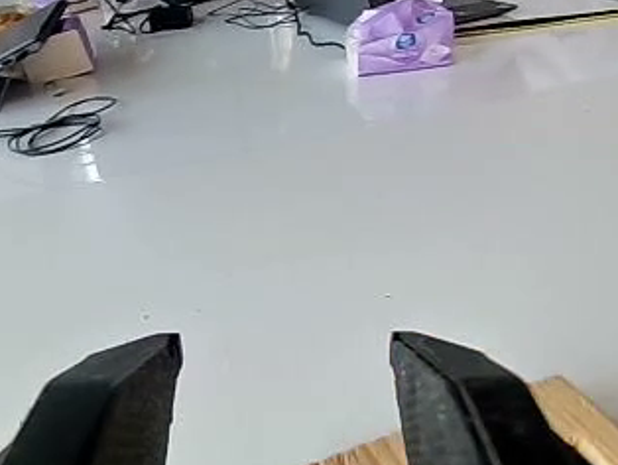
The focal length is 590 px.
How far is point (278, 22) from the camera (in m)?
1.01
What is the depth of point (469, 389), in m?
0.07
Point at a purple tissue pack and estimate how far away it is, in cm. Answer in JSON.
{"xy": [402, 34], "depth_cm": 70.3}
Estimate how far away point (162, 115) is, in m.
0.68
